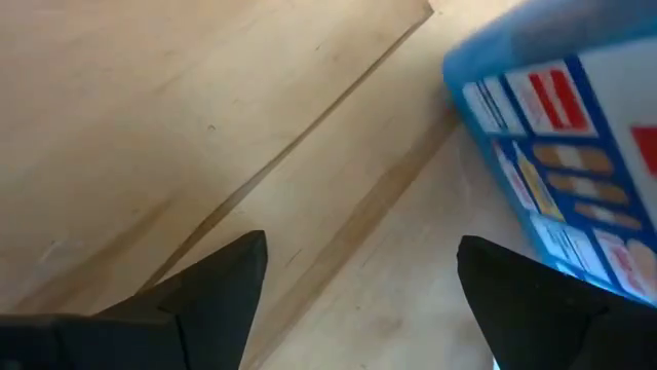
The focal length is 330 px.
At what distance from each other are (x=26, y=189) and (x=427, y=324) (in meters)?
0.141

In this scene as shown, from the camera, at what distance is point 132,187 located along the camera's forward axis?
0.305ft

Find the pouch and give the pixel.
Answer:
(554, 103)

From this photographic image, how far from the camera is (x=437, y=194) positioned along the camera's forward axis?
0.140 metres

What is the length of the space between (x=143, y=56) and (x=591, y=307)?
0.122m

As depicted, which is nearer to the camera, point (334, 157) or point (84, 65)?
point (84, 65)

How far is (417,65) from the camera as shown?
13.5 centimetres

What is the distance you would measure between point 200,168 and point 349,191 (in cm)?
5.2

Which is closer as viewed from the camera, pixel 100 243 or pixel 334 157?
pixel 100 243

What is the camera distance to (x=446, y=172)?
142mm

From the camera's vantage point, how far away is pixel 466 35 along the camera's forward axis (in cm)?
14.7

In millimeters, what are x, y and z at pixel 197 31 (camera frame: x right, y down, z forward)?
(-41, -47, 100)

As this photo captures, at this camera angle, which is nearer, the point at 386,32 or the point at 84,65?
the point at 84,65

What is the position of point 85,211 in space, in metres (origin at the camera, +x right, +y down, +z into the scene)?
(-0.066, 0.006, 0.088)

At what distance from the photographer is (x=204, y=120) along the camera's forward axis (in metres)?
0.101

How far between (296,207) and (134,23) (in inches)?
2.83

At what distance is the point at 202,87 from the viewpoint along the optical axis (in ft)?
0.330

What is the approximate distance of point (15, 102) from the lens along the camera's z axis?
8.2cm
